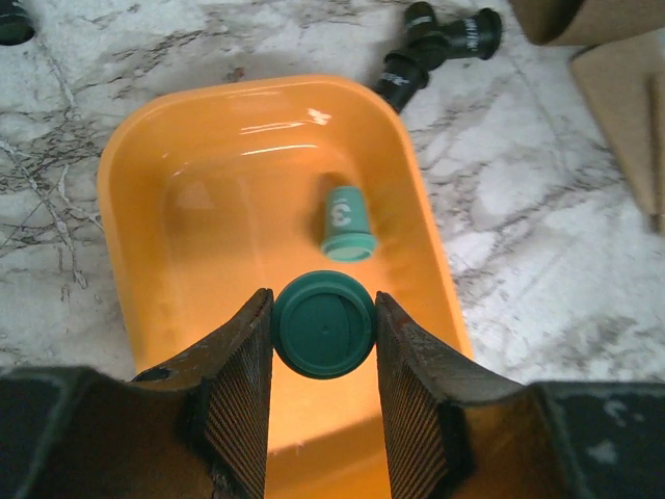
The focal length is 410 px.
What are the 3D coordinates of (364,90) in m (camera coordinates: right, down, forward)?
(0.018, -0.089, 0.227)

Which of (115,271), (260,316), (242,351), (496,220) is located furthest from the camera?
(496,220)

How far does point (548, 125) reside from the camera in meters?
0.337

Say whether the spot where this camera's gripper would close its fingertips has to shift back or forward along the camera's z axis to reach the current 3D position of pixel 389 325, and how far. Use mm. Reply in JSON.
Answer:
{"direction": "back", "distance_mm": 42}

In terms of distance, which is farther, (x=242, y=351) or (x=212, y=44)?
(x=212, y=44)

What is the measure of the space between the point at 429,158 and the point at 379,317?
0.211m

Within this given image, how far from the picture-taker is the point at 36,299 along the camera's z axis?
0.232 m

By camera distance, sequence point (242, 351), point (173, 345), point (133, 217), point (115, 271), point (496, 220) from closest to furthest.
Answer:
point (242, 351) < point (115, 271) < point (133, 217) < point (173, 345) < point (496, 220)

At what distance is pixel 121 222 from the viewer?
19.4cm

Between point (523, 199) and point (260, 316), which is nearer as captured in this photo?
point (260, 316)

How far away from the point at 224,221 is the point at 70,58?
14.1cm

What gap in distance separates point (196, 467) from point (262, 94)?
0.631ft

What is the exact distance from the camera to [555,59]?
347 millimetres

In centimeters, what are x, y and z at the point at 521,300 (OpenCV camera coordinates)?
(14.4, 3.8, 31.0)

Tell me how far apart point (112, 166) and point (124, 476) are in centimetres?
17.8

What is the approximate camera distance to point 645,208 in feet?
1.129

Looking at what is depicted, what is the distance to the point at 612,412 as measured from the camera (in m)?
0.032

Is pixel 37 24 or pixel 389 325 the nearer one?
pixel 389 325

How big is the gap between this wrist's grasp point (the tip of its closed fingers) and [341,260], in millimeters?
118

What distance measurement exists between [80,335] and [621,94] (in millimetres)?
454

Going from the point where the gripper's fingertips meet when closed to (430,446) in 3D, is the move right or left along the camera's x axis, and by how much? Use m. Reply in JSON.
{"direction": "right", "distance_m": 0.021}

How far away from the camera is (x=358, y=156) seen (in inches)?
10.54

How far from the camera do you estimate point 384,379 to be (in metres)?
0.111

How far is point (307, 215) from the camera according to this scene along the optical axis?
10.74 inches

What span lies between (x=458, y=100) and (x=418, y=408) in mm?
301

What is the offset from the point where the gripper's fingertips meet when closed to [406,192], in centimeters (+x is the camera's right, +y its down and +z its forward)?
(4.9, -5.1, 8.5)

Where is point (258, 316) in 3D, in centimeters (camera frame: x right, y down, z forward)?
(-2.1, 1.8, 11.4)
